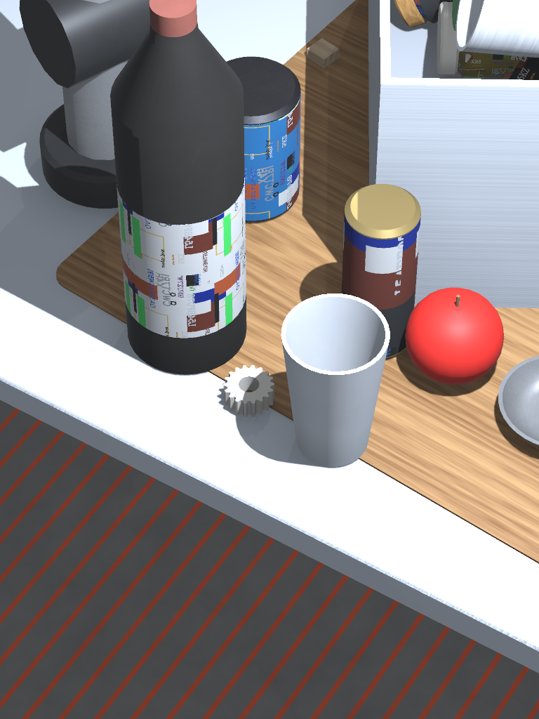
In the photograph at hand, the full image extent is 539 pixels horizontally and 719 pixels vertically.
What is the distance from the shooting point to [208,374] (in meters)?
1.622

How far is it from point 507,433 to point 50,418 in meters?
0.329

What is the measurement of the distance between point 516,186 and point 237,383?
9.51 inches

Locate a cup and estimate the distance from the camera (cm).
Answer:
(334,396), 149.2 cm

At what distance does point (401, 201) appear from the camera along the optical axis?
154.6cm

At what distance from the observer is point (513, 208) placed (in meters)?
1.583

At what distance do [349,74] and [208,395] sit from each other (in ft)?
1.176

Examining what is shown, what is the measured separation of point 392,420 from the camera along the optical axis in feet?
5.221

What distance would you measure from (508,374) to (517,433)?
5.3 cm

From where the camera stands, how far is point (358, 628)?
258.1cm

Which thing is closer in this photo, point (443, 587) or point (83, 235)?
point (443, 587)

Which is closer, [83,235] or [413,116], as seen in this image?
[413,116]

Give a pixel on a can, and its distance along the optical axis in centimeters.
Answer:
(382, 254), 154.0 centimeters

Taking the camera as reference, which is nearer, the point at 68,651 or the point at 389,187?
the point at 389,187

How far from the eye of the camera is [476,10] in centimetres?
165.9

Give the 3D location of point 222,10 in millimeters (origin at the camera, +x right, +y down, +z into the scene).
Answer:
(-40, -294, 1886)

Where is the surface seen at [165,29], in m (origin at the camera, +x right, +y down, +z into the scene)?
(-0.066, -0.209, 1.411)

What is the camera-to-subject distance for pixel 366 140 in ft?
5.840

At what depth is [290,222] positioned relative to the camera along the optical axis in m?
1.720
